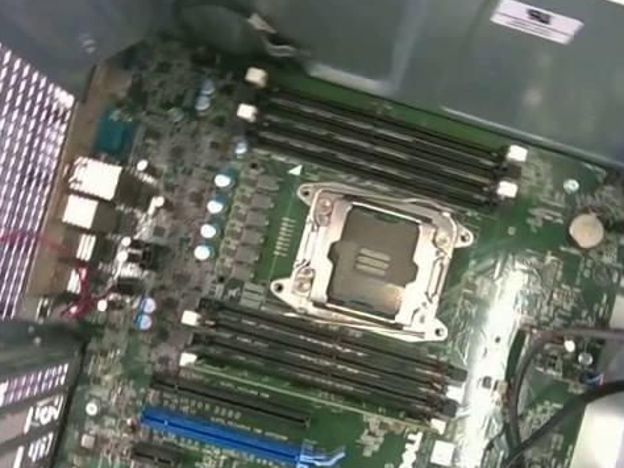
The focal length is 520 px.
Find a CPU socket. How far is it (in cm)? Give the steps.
Pixel: (373, 257)
Edge pixels: (302, 240), (444, 280)
Size in the image = √((444 - 302)² + (280 - 240)²) = 148 px
True size ≈ 8.3 cm
Distance = focal length · true size / size in the image = 520 · 8.3 / 148 = 29.2 cm
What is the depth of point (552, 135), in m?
0.285
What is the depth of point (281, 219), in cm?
29.5
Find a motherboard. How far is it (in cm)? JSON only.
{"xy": [327, 264], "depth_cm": 28.8}
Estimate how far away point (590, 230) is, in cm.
29.7
